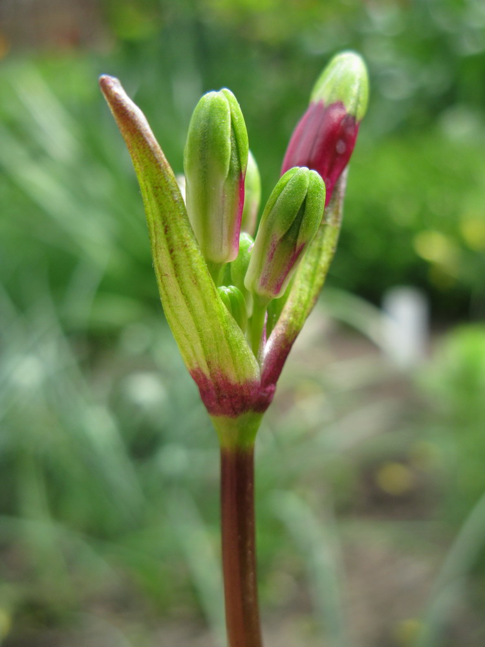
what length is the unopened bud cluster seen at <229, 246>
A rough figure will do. 4 cm
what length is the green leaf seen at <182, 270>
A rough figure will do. 3 cm
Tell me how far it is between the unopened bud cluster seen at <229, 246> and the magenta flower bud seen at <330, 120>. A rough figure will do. 2 cm
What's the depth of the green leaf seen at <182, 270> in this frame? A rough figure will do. 10 cm
